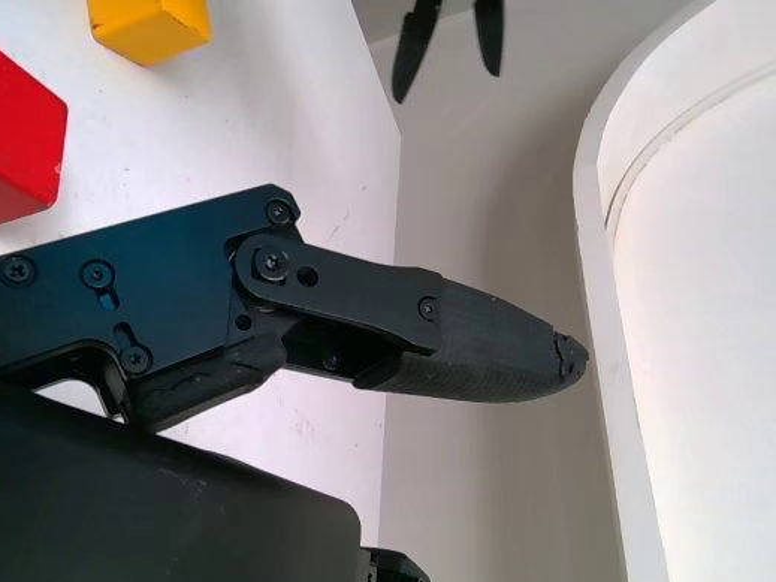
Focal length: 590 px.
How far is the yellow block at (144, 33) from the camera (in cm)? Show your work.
Actual size: about 6.4 cm
Opposite edges: (93, 33), (210, 33)
Apparent size = 210 - 93 = 117 px
Depth = focal length * actual size / apparent size = 590 * 6.4 / 117 = 32.3 cm
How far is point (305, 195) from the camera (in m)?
0.578
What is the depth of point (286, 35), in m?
0.577
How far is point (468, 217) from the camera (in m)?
0.981
